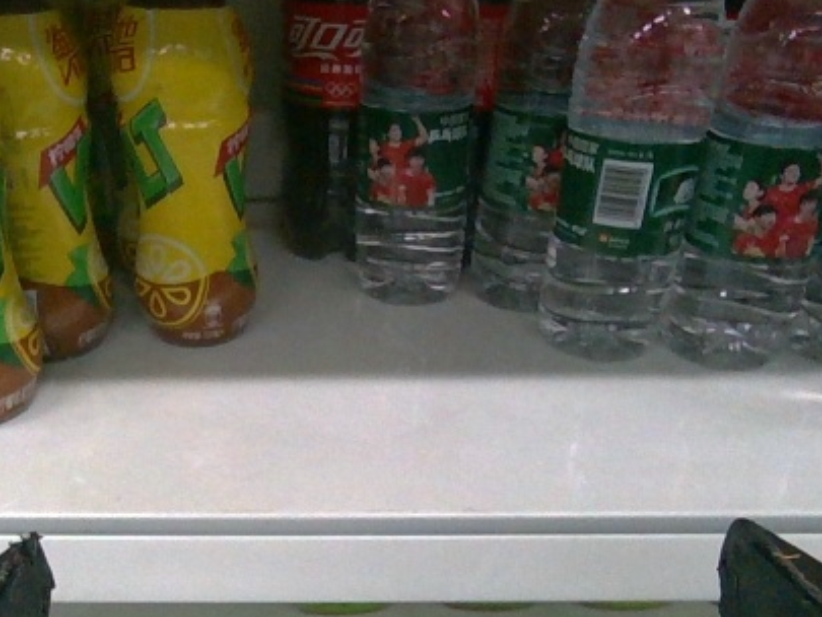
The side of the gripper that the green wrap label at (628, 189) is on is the right.
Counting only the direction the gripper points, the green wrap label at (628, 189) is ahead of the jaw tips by 30.3 centimetres.
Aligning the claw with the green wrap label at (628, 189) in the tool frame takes 14.3 centimetres to the right and 4.2 centimetres down.
